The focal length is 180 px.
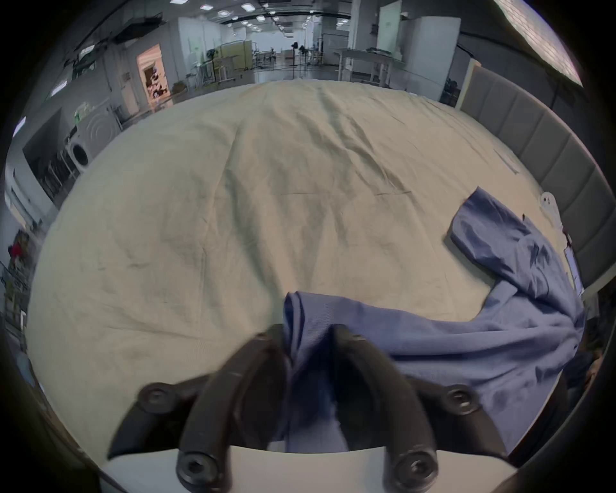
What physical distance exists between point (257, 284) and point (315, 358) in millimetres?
66

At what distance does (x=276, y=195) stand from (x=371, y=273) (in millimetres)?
114

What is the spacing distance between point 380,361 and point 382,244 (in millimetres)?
106

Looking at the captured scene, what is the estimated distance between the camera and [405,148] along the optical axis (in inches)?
9.76

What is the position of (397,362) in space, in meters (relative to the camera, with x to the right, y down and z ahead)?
(0.059, 0.076, 0.096)

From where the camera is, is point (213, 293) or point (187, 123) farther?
point (187, 123)

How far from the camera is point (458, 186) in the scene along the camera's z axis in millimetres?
208

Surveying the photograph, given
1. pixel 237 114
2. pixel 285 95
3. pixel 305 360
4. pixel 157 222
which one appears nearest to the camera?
pixel 305 360

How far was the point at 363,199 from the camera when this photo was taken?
17.7 centimetres

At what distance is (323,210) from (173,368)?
0.610ft

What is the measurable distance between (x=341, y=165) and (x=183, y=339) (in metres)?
0.24

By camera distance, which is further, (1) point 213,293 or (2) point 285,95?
(2) point 285,95

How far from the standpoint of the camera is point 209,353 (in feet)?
0.33

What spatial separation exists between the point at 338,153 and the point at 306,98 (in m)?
0.30

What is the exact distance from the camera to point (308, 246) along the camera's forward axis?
14.7 cm

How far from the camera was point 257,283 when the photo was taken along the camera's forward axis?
0.13 metres

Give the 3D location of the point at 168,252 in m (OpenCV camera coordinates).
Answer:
(-0.132, 0.005, 0.141)

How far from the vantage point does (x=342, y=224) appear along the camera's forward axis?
0.524ft

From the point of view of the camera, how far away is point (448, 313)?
0.12 metres

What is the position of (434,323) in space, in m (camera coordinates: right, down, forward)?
(0.093, 0.056, 0.107)

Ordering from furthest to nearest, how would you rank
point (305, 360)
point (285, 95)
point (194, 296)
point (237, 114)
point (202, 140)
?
point (285, 95)
point (237, 114)
point (202, 140)
point (194, 296)
point (305, 360)

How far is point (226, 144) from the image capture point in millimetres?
235

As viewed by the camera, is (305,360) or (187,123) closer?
(305,360)
